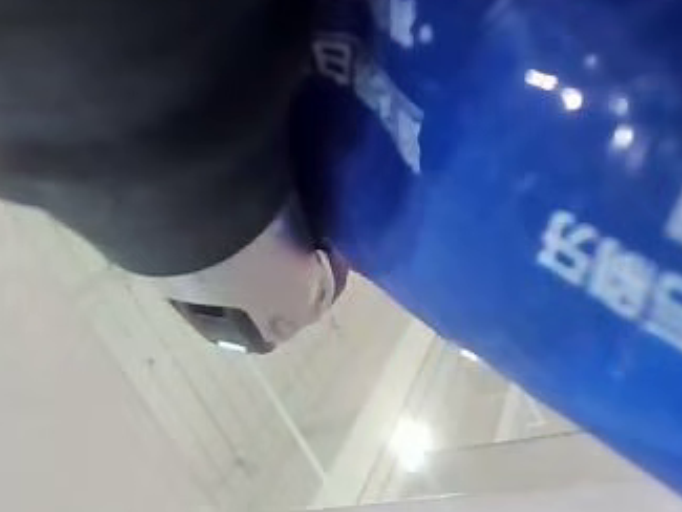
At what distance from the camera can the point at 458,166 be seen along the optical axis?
73mm

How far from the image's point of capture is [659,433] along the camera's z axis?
6.5 cm

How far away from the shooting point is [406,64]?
0.241 feet

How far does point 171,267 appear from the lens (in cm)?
8.7

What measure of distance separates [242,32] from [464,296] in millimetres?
40

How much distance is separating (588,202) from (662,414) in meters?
0.022

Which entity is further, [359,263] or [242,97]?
[359,263]

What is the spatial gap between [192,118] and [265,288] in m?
0.036

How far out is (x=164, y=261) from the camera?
0.085 meters

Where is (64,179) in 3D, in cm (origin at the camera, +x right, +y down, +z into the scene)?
(-3.1, -0.9, 6.9)

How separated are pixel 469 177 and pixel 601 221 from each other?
0.015 m

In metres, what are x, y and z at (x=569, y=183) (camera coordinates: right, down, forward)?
(0.023, -0.007, 0.064)

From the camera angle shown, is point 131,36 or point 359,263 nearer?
point 131,36

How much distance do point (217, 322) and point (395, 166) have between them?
0.040 metres

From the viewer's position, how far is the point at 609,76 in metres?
0.061

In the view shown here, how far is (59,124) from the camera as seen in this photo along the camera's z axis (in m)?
0.063

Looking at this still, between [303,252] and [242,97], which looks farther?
[303,252]

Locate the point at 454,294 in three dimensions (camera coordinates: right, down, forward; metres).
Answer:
(0.014, 0.005, 0.080)

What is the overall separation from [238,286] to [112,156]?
0.032 metres

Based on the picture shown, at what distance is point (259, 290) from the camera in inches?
3.81

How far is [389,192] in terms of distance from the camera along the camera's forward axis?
0.269 feet
